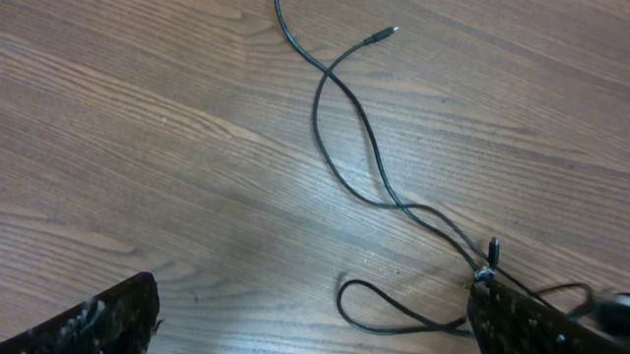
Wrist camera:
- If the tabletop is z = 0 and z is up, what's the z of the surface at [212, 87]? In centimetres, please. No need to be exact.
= 0
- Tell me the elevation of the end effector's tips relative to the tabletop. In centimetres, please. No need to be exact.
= 26
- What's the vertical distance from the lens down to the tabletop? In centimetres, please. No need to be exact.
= 36
